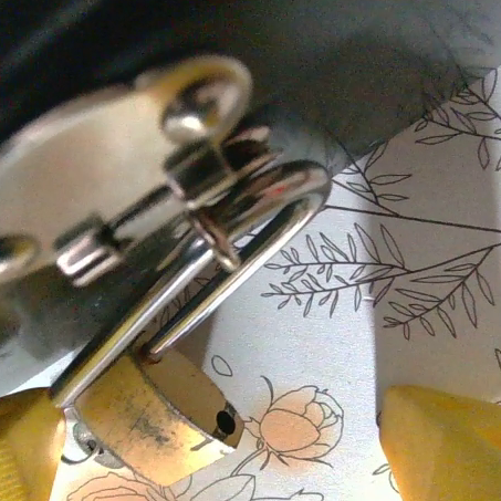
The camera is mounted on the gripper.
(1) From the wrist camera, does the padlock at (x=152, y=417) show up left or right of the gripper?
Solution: left
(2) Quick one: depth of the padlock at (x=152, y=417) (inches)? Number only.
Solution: 3.3
